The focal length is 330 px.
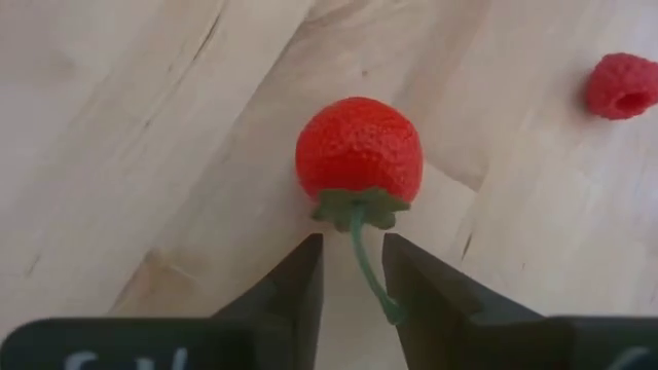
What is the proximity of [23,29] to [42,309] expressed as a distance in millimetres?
95

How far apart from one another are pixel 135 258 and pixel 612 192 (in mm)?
186

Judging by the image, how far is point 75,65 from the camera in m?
0.115

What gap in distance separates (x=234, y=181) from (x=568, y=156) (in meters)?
0.135

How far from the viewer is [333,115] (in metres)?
0.095

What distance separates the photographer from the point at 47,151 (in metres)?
0.110

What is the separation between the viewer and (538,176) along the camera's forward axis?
13.4 cm

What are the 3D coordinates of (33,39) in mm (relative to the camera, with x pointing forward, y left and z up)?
(114, 101, 51)

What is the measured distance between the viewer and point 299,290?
67mm

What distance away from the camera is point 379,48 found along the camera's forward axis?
0.132m

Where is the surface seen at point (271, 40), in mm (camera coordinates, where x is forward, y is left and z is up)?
(126, 21, 56)

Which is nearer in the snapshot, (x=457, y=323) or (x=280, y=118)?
(x=457, y=323)

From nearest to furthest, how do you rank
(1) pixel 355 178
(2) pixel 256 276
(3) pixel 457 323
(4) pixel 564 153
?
(3) pixel 457 323 → (1) pixel 355 178 → (2) pixel 256 276 → (4) pixel 564 153

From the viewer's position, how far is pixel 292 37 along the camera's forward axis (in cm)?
12.7

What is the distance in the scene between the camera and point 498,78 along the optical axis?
0.450 ft

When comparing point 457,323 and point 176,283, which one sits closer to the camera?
point 457,323

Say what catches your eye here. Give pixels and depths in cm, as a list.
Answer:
- red strawberry (359, 149): 9.0 cm
- raspberry (621, 84): 12.5 cm

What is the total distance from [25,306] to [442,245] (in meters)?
0.140
